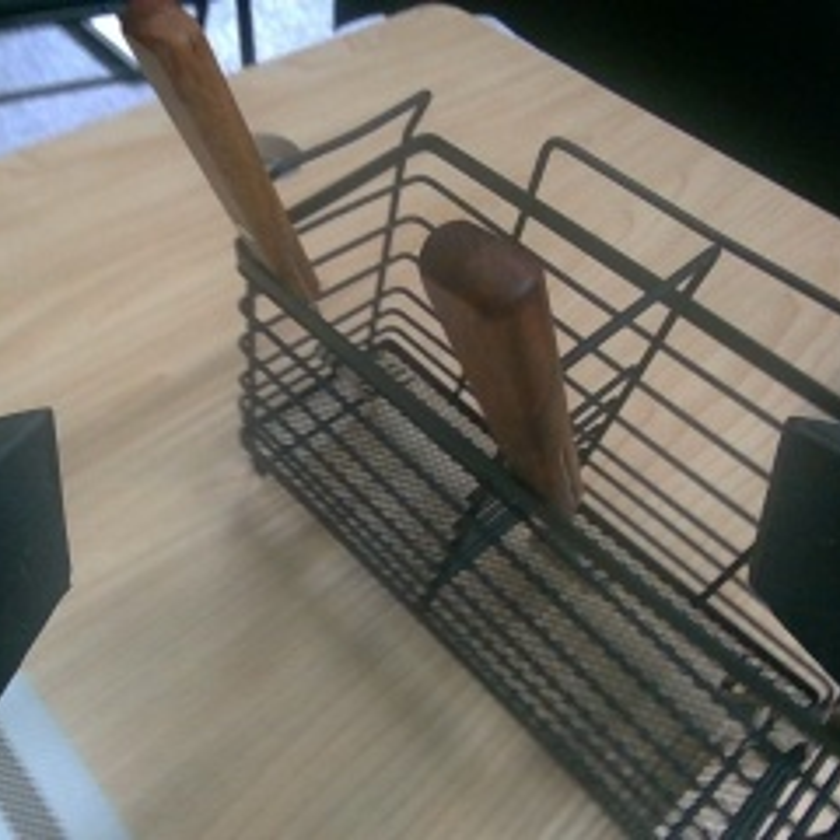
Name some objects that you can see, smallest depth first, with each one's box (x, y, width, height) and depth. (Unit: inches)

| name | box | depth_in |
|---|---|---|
| wooden handled utensil | [420, 220, 161, 298] | 3.8 |
| wooden handled utensil | [119, 0, 199, 301] | 5.2 |

